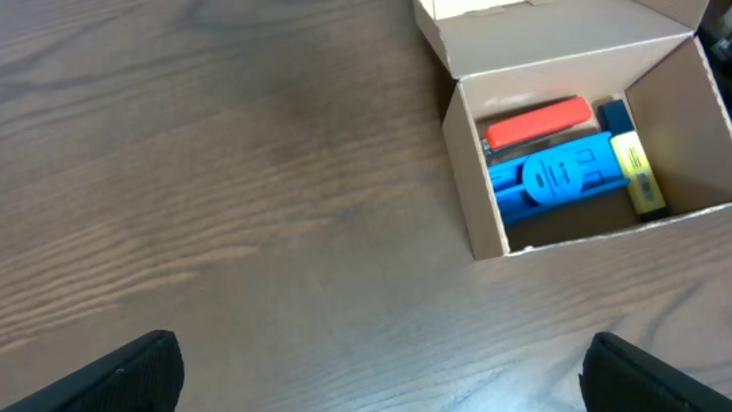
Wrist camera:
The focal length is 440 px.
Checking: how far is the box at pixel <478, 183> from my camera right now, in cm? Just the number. 33.2
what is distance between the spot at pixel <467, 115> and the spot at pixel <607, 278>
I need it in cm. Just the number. 21.0
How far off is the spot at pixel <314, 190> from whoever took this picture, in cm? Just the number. 41.7
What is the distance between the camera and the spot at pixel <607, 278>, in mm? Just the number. 393
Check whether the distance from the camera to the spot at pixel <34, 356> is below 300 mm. Nope
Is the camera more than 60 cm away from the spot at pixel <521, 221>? Nope
